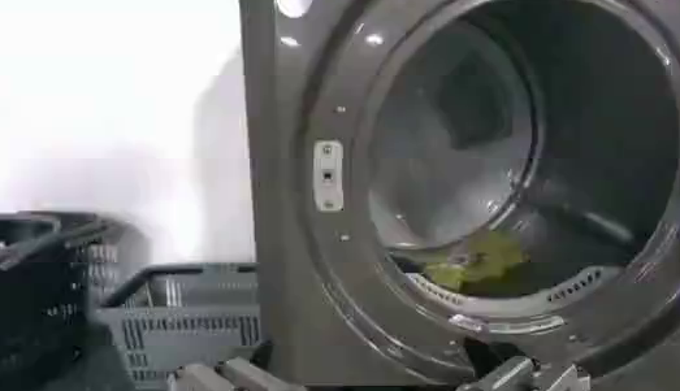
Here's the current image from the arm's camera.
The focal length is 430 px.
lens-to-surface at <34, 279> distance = 0.09 m.
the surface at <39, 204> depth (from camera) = 0.11 m.
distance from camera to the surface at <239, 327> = 0.09 m.
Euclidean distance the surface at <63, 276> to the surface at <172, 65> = 0.05 m.
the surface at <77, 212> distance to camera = 0.11 m.
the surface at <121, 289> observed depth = 0.09 m.
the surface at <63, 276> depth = 0.10 m.
